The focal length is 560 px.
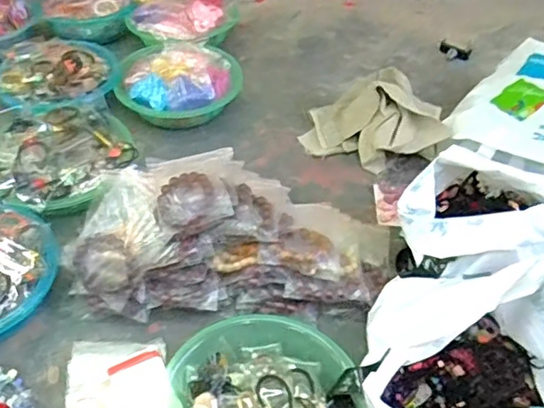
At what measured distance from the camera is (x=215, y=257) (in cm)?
77.2

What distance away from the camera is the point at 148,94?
1.013 metres

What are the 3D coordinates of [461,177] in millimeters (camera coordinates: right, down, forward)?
(299, -42, 899)

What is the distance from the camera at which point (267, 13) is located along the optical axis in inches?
54.29

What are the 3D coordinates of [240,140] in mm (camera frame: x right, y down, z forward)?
(-58, -118, 1043)

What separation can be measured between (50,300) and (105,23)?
2.263ft

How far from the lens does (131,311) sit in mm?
753

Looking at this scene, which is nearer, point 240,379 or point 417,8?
point 240,379

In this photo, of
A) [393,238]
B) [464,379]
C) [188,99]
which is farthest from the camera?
[188,99]

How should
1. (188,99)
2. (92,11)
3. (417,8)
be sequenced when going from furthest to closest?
1. (417,8)
2. (92,11)
3. (188,99)

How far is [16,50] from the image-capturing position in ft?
3.557

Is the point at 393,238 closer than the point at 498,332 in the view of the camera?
No

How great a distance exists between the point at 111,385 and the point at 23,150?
398 mm

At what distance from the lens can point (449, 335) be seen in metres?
0.635

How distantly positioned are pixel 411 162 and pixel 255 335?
0.463 metres

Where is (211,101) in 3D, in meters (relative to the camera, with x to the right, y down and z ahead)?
(-0.110, -0.187, 1.025)

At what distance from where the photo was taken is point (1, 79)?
0.997 meters

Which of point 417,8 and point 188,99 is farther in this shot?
point 417,8

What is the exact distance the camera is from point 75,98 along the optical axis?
100.2 centimetres

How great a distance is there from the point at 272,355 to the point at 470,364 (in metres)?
0.245

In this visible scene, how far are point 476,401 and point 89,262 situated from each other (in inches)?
20.51

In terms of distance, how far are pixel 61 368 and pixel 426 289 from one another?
1.607ft

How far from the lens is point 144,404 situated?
2.275ft
